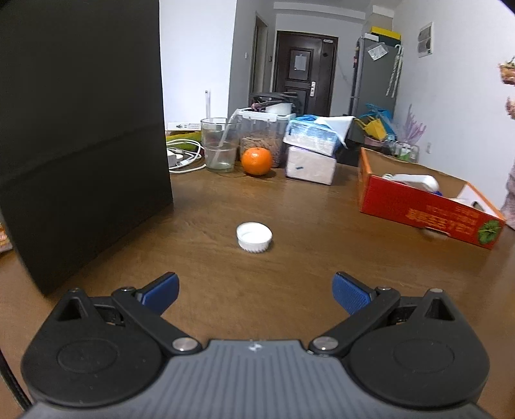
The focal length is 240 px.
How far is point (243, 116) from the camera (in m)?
0.495
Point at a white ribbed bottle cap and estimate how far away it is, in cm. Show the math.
Pixel: (254, 238)
Endpoints: (236, 237), (272, 237)
Apparent size = 272 - 236 = 36 px
True size ~ 4.2 cm
Distance = focal length * true size / apparent size = 240 * 4.2 / 36 = 28.0 cm
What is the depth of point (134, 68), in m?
0.226
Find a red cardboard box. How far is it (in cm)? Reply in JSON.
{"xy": [428, 206], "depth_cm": 33.3}
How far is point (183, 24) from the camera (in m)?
2.085
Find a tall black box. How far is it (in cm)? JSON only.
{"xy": [80, 138], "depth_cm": 19.0}
